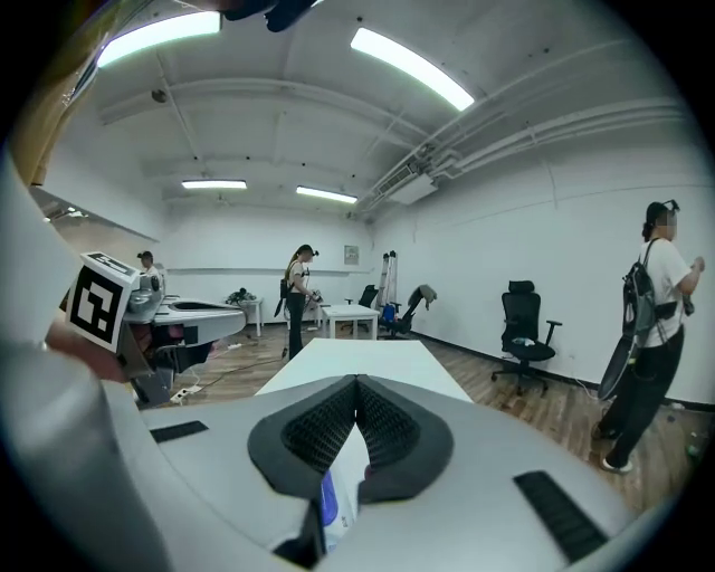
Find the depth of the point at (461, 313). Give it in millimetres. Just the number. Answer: 2486
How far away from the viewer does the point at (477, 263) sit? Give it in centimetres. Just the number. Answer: 223.5
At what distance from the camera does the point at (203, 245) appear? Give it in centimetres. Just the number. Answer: 302.7
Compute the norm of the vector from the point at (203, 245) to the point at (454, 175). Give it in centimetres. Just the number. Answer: 516.2
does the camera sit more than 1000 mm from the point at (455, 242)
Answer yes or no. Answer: Yes.
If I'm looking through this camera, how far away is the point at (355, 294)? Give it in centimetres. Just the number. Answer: 469.7
